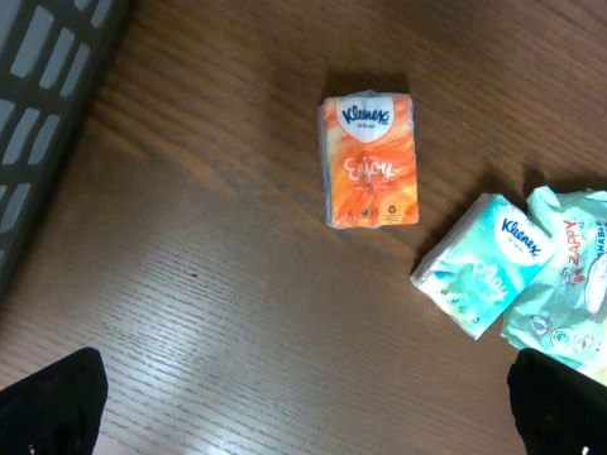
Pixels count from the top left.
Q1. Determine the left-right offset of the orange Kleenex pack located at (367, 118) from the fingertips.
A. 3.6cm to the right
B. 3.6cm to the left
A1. A.

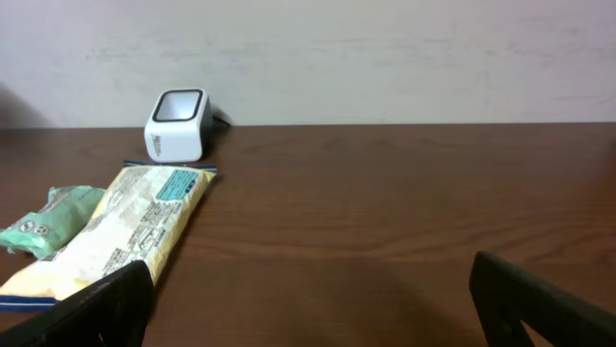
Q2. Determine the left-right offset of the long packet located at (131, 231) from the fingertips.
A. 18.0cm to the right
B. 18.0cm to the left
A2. B.

